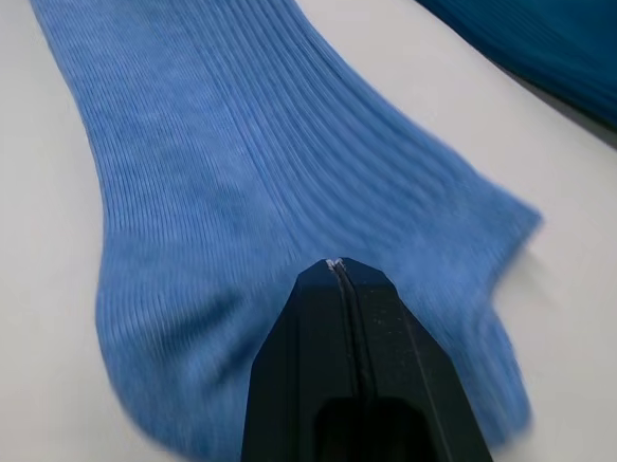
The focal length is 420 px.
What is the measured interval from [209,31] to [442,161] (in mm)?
92

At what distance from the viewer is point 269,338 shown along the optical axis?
70mm

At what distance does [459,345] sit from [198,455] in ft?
0.180

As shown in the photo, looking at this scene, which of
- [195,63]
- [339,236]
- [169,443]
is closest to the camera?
[169,443]

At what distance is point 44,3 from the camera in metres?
0.137

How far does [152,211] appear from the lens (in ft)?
0.339

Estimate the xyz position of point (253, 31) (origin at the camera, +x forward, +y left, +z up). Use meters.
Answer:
(0.140, 0.019, 0.069)

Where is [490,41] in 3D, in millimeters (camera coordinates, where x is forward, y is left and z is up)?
(160, -71, 74)

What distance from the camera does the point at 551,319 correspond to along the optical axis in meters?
0.102

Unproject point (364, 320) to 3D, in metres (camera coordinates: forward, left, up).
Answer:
(0.068, -0.009, -0.015)

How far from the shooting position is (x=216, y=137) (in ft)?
0.395

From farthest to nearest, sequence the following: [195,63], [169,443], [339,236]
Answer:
[195,63] → [339,236] → [169,443]

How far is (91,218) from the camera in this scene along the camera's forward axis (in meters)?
0.104

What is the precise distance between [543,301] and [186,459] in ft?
0.294

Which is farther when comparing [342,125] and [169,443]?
[342,125]

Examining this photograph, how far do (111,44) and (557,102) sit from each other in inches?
6.12

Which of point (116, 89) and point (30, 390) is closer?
point (30, 390)

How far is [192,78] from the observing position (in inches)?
5.17

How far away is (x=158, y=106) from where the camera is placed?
0.403 feet

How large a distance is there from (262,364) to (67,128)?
95 mm

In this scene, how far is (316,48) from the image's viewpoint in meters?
0.135
